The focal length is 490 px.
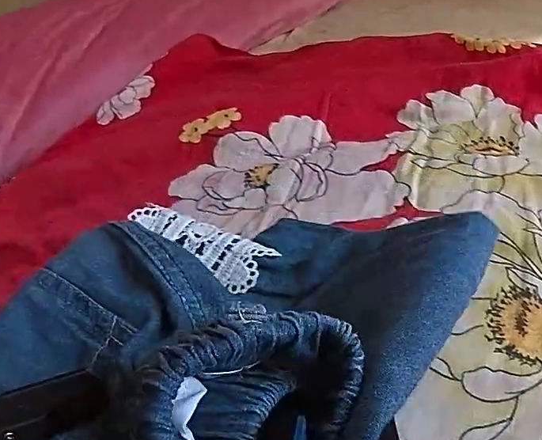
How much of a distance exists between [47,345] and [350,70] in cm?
36.4

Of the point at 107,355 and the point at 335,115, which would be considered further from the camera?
the point at 335,115

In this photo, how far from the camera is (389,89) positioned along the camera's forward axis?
373mm

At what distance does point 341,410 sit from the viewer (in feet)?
0.37

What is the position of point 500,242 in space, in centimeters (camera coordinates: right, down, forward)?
(11.2, 0.8, 22.0)

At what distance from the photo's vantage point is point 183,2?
692 mm

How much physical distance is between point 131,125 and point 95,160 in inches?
4.79

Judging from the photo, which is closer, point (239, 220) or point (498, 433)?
point (498, 433)

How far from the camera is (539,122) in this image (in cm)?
30.7

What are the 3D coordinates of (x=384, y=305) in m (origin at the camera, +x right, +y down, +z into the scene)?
(0.035, 0.026, 0.145)

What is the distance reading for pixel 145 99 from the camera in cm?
60.2

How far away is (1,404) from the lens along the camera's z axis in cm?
12.3

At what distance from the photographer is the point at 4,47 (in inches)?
21.25

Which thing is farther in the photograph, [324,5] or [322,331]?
[324,5]

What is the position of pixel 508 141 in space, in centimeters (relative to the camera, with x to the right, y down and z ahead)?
(15.5, -5.8, 29.5)

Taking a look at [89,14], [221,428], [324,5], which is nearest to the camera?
[221,428]

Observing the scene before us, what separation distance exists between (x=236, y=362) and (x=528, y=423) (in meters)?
0.11

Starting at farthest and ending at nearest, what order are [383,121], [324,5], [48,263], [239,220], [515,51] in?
[324,5] > [515,51] > [383,121] > [239,220] > [48,263]

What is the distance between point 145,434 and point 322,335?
2.03 inches

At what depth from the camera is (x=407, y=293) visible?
14.6 centimetres

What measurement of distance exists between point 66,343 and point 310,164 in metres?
0.20

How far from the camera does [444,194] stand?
261 mm

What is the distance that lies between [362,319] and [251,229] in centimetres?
13.9
